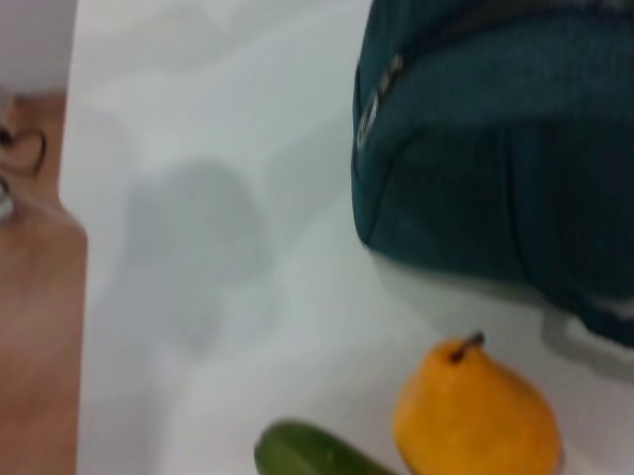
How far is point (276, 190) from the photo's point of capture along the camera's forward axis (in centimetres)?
45.6

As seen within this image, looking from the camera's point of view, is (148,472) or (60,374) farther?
(60,374)

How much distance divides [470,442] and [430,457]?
2.1 centimetres

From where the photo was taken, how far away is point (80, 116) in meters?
0.53

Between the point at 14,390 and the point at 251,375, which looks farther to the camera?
the point at 14,390

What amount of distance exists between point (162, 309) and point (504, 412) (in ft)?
0.73

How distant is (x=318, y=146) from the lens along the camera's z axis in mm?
475

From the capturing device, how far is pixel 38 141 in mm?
1691

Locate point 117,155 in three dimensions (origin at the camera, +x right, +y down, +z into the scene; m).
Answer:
(-0.151, -0.062, 0.495)

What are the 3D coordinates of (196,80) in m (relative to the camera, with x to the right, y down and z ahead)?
(-0.100, -0.131, 0.543)

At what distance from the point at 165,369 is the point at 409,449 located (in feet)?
0.51

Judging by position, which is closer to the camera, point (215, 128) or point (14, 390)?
point (215, 128)

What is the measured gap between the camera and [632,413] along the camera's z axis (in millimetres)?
331

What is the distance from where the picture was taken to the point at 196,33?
22.78 inches

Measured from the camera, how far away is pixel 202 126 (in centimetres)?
50.4

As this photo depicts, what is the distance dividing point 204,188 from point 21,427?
983 millimetres

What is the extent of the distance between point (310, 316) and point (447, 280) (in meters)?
0.09

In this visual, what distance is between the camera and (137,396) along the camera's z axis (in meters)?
0.38

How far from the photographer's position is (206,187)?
46.5 cm

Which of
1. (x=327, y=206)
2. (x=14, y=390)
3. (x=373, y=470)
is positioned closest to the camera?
(x=373, y=470)

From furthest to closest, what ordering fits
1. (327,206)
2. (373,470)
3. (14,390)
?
(14,390) → (327,206) → (373,470)

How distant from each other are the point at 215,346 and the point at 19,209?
53.31 inches

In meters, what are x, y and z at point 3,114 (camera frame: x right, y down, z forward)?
(-0.799, -0.313, 1.675)
